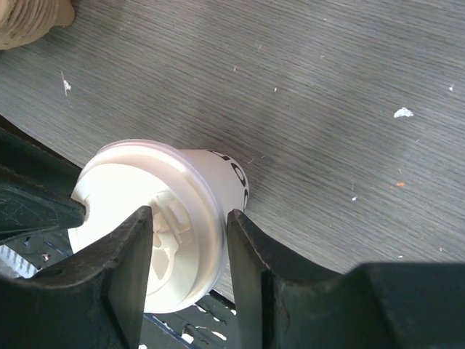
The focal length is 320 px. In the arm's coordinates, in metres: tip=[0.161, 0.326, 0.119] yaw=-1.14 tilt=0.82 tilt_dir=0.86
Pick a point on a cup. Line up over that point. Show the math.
Cup: pixel (189, 183)
Where the gripper would land: (189, 216)
Offset right in the picture ≈ 0.003 m
Offset up in the picture ≈ 0.017 m
Picture right, in the arm's axes = (cos(yaw), sin(yaw)) = (cos(-1.14), sin(-1.14)) = (0.418, -0.909)
Picture up, in the arm's axes = (-sin(yaw), cos(yaw)) = (0.909, 0.418)
Move = offset right × picture right + offset up × picture up = 0.003 × (0.418, -0.909) + 0.017 × (0.909, 0.418) = (0.017, 0.004) m
Goal = tip + move = (0.161, 0.326) + (0.017, 0.004) = (0.178, 0.330) m
Distance to move = √(0.017² + 0.004²) = 0.017 m
Lined up already (within 0.02 m)? 0.017 < 0.02, so yes
